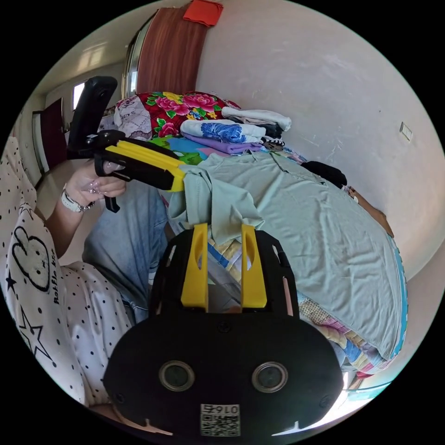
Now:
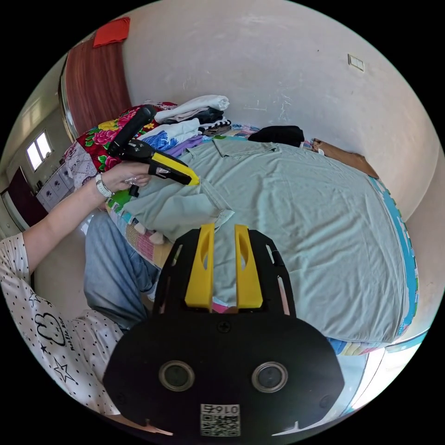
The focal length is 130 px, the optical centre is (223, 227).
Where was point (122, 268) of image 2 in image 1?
[145, 233]
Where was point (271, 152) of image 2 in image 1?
[321, 184]
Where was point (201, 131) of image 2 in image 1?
[263, 141]
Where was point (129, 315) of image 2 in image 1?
[133, 288]
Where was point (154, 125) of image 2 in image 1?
[218, 116]
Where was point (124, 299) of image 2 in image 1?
[134, 268]
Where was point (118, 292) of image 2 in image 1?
[130, 257]
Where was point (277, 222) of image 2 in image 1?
[333, 239]
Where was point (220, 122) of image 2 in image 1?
[278, 140]
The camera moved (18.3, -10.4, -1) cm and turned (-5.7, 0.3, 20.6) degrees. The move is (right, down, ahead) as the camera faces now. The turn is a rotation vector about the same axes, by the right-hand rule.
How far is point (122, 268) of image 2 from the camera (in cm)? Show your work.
In image 1: (145, 233)
Lens distortion: too large to triangulate
Depth ≈ 50.8 cm
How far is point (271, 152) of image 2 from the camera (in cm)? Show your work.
In image 1: (321, 184)
Lens distortion: too large to triangulate
Depth ≈ 60.0 cm
